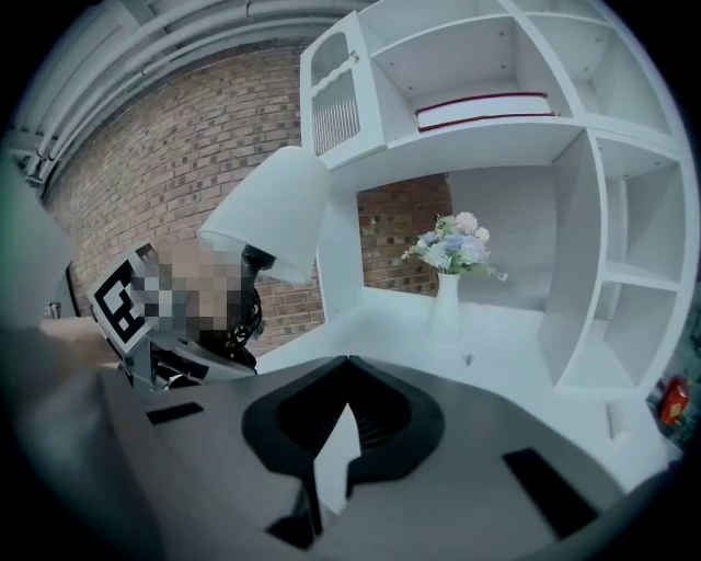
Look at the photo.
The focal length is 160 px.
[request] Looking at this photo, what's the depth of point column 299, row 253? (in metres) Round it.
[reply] Around 0.17 metres
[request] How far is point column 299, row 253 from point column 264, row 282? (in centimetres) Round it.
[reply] Around 70 centimetres
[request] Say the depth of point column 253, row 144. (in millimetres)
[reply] Around 595 millimetres
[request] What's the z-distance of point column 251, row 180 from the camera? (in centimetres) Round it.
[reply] Around 15 centimetres
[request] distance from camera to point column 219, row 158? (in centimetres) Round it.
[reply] Around 57 centimetres
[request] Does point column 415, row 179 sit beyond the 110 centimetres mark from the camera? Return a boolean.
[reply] False
